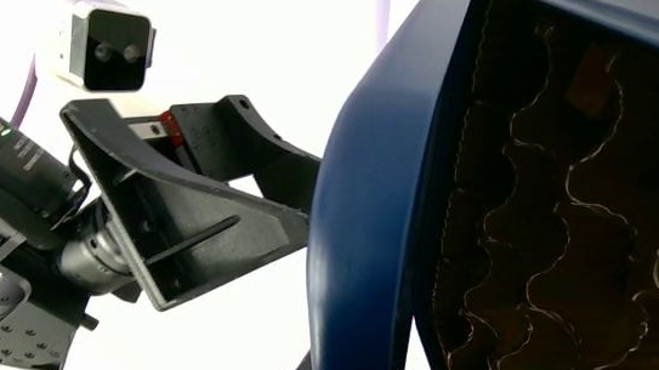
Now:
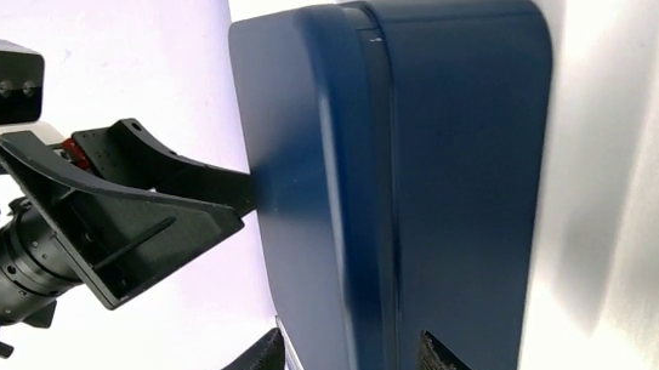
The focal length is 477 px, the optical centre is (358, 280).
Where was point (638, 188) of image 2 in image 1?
out of view
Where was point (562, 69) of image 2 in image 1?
out of view
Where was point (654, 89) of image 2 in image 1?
out of view
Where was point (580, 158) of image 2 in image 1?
out of view
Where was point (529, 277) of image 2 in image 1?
out of view
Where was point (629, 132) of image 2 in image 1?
out of view
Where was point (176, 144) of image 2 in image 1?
[296, 92]
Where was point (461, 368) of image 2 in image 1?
on the gripper
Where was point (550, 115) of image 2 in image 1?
out of view
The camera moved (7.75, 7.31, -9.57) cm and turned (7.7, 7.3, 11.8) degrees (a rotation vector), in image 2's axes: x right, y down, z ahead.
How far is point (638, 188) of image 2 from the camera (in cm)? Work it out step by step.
In image 1: out of view, so can't triangulate
Depth ≈ 11.9 cm
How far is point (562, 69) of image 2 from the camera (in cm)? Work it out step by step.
In image 1: out of view, so can't triangulate
Depth ≈ 13.4 cm
